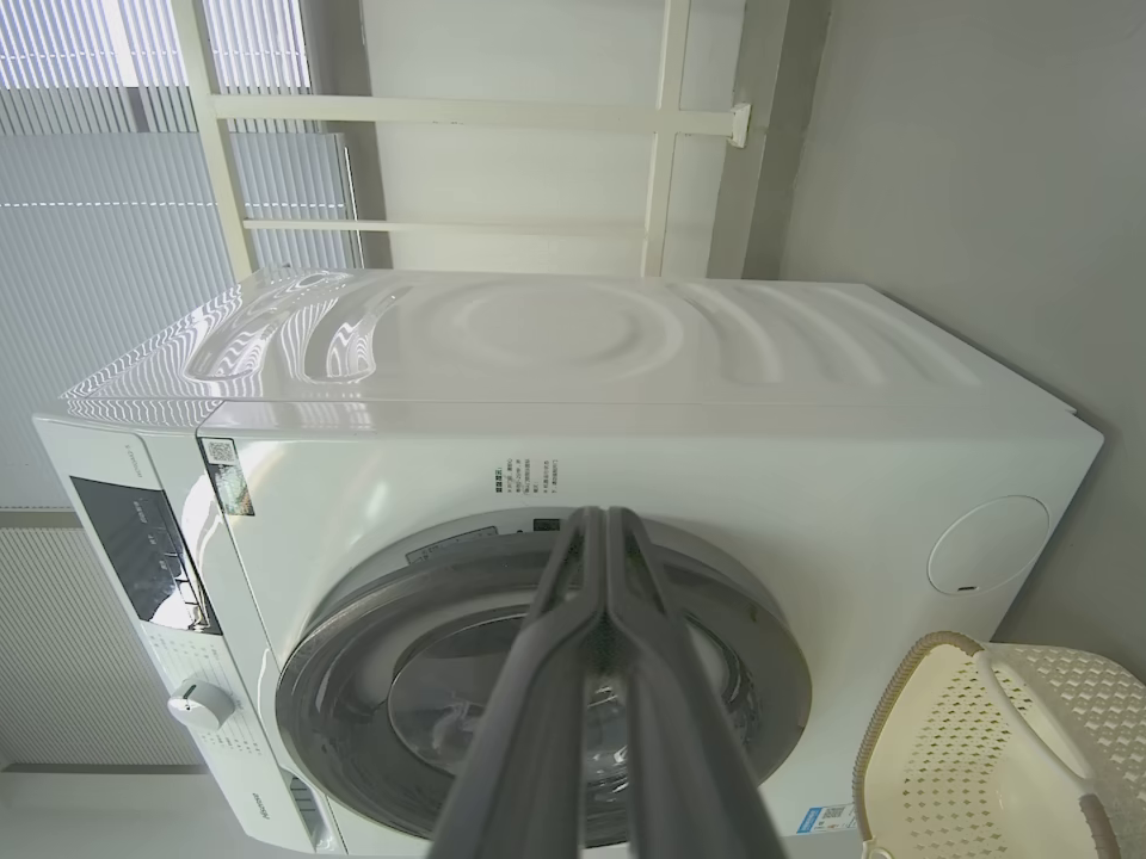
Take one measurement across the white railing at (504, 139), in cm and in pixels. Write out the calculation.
Real size ≈ 89.6 cm
Edges: (202, 139), (745, 139)
Size in the image = 745 - 202 = 543 px
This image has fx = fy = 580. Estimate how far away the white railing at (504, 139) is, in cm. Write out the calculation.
Depth = focal length * real size / size in the image = 580 * 89.6 / 543 = 95.7 cm
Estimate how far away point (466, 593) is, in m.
0.401
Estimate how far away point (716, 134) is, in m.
1.031
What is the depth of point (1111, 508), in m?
0.436
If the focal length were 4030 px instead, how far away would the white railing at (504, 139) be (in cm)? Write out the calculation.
Depth = focal length * real size / size in the image = 4030 * 89.6 / 543 = 665.0 cm
